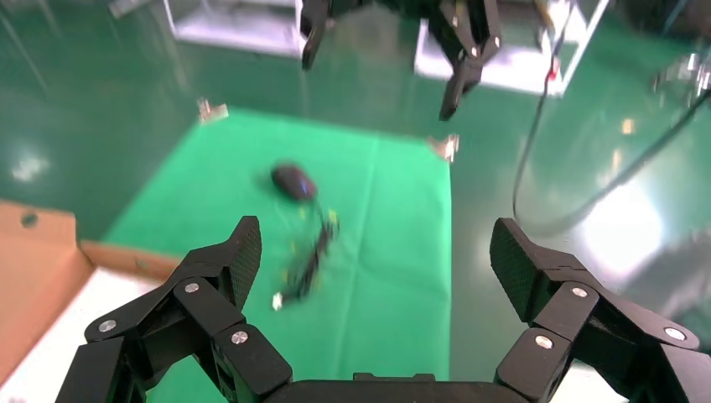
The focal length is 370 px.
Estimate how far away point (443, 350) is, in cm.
51.4
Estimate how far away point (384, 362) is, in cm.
49.7
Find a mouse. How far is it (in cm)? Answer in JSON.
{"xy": [292, 180], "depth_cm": 65.6}
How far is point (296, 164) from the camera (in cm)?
74.2
